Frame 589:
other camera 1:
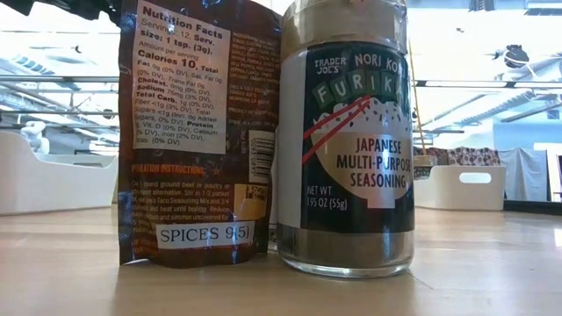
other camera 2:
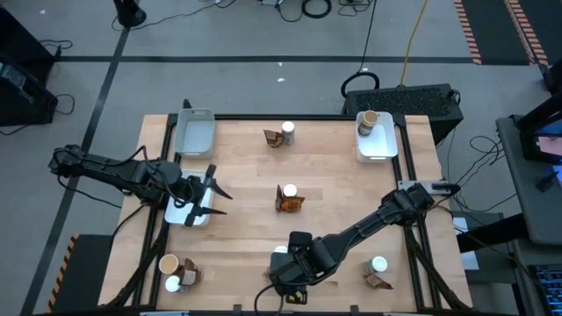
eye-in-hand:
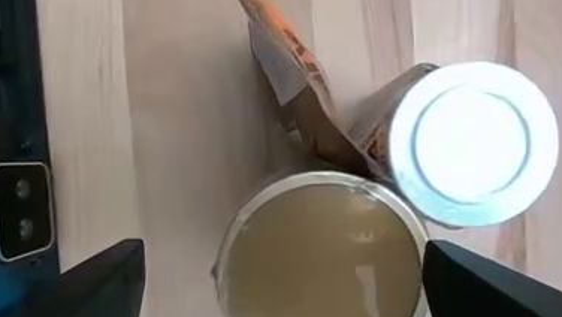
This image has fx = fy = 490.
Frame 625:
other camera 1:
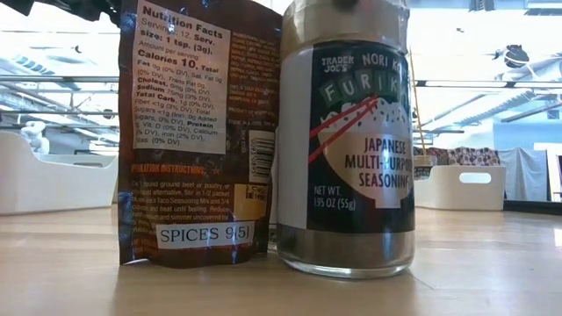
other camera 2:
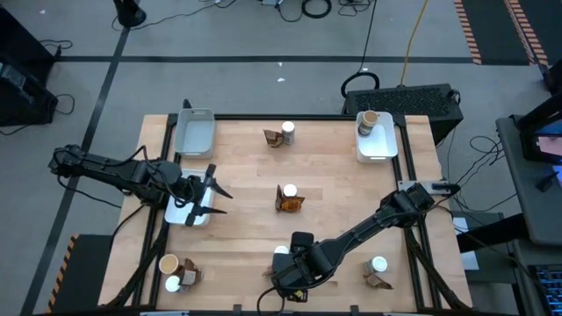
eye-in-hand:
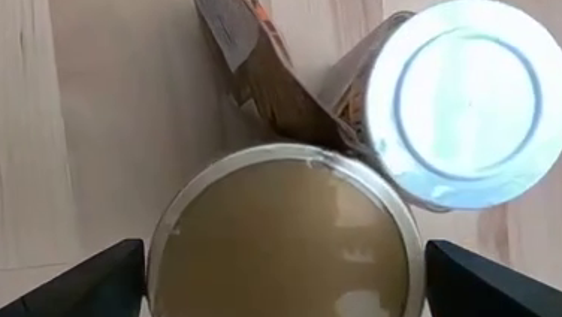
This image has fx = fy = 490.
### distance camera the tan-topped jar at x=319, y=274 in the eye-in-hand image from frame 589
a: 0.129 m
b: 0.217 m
a

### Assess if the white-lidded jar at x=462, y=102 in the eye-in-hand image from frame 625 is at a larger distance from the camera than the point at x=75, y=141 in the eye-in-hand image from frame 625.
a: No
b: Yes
a

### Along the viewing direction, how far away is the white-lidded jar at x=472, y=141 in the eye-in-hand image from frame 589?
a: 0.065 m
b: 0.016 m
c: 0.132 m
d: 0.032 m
c

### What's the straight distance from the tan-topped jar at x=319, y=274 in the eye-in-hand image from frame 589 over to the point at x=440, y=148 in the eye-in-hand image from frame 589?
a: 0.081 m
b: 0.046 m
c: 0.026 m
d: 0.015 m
b

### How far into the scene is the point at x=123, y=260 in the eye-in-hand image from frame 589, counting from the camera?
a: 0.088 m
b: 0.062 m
a

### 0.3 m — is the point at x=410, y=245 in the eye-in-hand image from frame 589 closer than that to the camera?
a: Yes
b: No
a

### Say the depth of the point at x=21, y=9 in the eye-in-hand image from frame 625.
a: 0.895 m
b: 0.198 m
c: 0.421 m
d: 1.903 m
b

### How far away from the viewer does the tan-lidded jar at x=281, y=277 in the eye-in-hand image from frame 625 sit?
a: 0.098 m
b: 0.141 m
a

